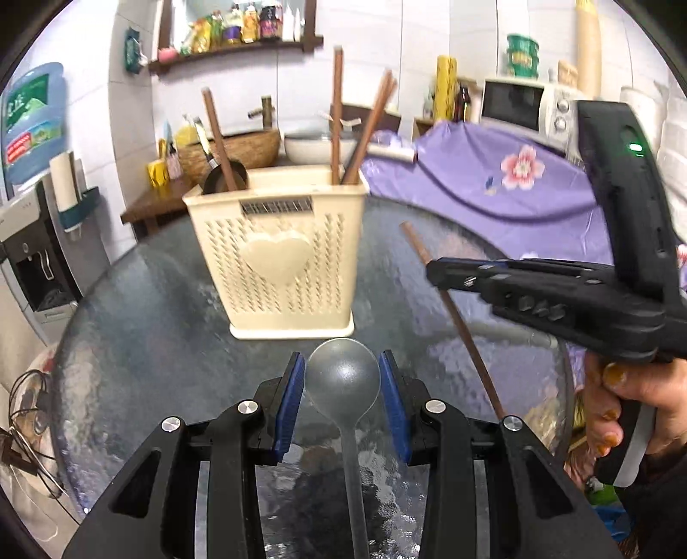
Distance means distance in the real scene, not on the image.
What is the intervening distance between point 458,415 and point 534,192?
0.80 metres

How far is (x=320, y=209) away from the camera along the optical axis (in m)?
0.18

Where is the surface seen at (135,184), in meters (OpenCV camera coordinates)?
(-0.792, -0.400, 0.715)

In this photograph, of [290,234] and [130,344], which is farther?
[130,344]

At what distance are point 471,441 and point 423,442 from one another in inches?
0.59

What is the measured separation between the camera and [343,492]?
0.502 ft

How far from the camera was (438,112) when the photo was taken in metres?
0.99

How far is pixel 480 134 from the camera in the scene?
0.78 meters

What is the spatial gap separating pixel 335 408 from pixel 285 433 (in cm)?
4.6

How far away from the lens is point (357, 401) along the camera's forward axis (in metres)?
0.12

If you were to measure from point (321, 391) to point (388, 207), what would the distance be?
0.53m

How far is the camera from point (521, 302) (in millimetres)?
90

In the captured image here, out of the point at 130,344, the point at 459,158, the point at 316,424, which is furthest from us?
the point at 459,158

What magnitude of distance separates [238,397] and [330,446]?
9.4 centimetres

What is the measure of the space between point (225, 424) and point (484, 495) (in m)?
0.20

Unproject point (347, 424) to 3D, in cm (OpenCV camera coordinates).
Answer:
(0.2, 6.7, 11.9)

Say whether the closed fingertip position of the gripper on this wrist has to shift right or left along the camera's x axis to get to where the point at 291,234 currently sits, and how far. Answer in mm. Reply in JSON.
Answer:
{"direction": "left", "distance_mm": 39}

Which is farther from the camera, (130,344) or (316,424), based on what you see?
(130,344)

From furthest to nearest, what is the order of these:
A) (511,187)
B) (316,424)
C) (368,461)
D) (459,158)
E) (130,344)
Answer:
1. (459,158)
2. (511,187)
3. (130,344)
4. (316,424)
5. (368,461)

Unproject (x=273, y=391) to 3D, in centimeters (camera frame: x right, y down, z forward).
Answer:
(-2.6, 3.8, 9.0)

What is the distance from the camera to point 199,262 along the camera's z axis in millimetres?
386

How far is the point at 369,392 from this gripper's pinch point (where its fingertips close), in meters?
0.02

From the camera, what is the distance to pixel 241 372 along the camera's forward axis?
0.773 ft

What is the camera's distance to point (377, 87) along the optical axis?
3.291 ft

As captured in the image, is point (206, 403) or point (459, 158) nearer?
point (206, 403)

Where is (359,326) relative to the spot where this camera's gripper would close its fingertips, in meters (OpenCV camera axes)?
(0.018, 0.006, 0.158)

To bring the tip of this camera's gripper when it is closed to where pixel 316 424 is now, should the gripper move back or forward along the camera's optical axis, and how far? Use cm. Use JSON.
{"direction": "forward", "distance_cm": 6.8}
